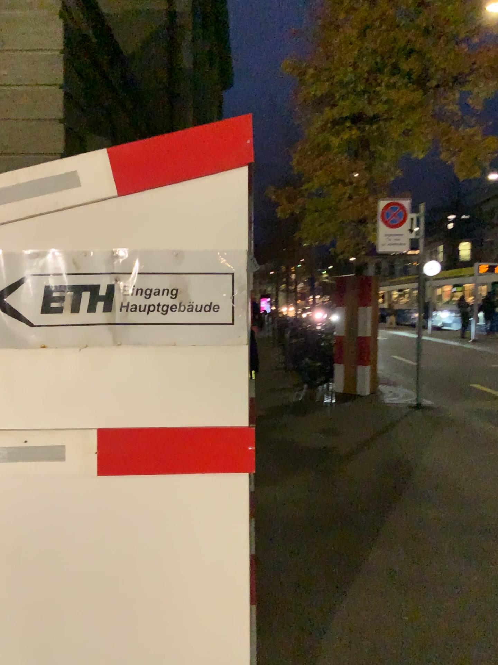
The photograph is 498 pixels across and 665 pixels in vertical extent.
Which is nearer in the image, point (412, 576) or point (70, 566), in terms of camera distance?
point (70, 566)

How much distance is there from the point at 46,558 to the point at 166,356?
75 centimetres

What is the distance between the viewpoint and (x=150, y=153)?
169cm

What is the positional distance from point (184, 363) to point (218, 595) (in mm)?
748

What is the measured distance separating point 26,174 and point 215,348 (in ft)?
2.59

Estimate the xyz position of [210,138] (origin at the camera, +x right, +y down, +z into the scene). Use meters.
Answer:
(-0.12, -0.58, 1.70)

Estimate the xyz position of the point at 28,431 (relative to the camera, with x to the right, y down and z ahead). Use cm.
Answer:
(-70, 34, 175)

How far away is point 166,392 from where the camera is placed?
1748 mm

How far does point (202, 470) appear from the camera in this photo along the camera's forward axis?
5.68ft

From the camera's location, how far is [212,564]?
1758mm

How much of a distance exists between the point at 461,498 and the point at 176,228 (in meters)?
3.57

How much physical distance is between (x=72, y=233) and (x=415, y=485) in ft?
12.4

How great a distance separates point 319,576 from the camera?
3.03 metres

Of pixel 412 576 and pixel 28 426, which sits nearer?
pixel 28 426

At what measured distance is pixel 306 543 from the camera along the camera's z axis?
345cm

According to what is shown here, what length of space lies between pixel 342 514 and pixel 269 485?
2.73 ft

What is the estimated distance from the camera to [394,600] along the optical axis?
9.18 ft

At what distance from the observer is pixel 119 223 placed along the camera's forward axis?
1.73 meters

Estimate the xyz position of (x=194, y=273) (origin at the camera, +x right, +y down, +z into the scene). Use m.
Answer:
(-0.17, -0.16, 1.70)

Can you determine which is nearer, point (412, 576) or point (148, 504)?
point (148, 504)

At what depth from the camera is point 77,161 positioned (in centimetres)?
171
